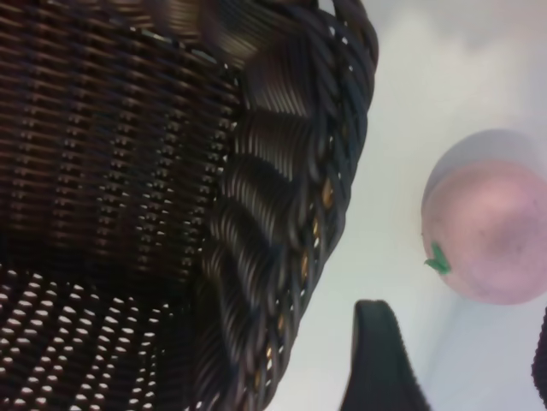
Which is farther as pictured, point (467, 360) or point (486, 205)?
point (467, 360)

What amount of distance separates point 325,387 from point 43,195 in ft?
0.633

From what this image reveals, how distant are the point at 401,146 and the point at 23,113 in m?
0.200

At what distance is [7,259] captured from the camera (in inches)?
9.38

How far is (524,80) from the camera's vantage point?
23.8cm

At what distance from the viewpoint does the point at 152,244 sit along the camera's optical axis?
23.9 cm

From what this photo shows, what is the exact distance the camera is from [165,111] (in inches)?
8.83

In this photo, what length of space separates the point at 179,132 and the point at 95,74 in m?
0.050

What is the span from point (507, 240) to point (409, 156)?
67 mm

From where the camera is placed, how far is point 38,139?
0.230 m

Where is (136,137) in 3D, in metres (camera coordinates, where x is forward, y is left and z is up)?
(0.229, 0.073, 0.030)

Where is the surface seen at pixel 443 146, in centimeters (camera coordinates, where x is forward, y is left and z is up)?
(24.3, -9.2, 2.7)

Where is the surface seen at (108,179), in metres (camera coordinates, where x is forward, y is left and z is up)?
(0.235, 0.090, 0.009)

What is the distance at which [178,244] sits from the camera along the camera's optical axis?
0.239 metres

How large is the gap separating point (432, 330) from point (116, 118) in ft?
0.696

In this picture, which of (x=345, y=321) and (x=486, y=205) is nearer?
(x=486, y=205)

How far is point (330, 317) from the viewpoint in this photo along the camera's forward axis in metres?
0.257

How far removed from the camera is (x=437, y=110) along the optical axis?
24.1cm

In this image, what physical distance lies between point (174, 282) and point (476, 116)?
0.189m

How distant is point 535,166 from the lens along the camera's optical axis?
0.244 m
